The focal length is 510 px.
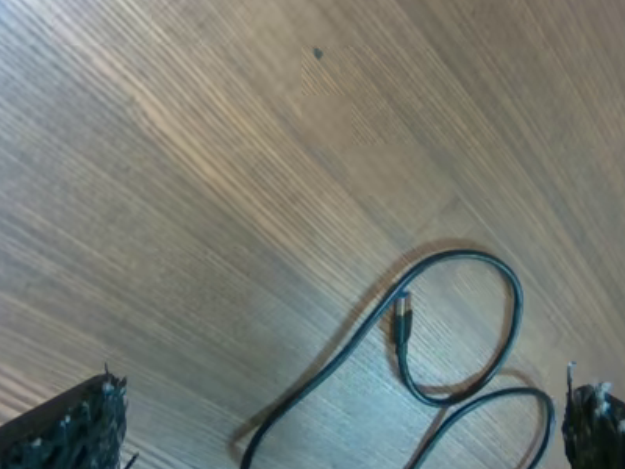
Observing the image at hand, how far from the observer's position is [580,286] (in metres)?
0.379

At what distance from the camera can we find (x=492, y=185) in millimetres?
319

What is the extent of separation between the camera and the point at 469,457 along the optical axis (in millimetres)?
377

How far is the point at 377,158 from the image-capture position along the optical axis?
0.925 feet

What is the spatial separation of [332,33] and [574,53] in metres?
0.175

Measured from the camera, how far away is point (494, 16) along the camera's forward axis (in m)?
0.287

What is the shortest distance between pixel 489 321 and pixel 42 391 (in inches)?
10.66

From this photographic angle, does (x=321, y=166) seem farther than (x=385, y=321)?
No

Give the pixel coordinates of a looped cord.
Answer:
[516,313]

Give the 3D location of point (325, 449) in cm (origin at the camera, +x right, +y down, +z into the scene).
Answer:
(0.9, 13.6, 32.1)

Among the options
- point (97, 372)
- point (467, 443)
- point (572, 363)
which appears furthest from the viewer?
point (572, 363)

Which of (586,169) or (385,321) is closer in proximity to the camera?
(385,321)

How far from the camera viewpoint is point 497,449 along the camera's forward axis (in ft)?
1.273

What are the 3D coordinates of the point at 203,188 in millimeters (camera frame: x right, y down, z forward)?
(-52, -22, 250)

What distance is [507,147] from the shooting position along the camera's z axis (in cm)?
31.6

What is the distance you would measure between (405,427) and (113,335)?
20.2 cm

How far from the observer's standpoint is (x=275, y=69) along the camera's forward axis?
24.8cm

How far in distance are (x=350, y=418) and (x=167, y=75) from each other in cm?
22.7
